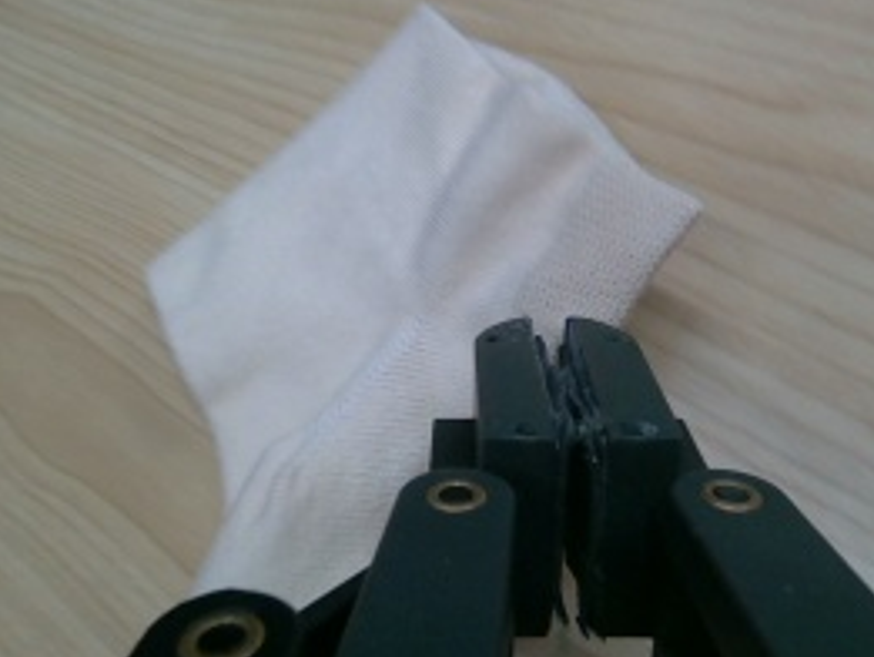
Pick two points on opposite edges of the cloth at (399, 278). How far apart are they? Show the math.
True span ≈ 10.0 cm
Edge pixels: (219, 454), (582, 101)
Apparent span = √((582 − 219)² + (454 − 101)²) = 506 px
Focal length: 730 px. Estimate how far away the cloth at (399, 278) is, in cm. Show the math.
Depth = focal length × true span / apparent span = 730 × 10.0 / 506 = 14.4 cm
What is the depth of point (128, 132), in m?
0.187
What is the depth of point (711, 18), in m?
0.167
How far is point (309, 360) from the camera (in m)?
0.128
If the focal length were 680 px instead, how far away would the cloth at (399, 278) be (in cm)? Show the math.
Depth = focal length × true span / apparent span = 680 × 10.0 / 506 = 13.4 cm
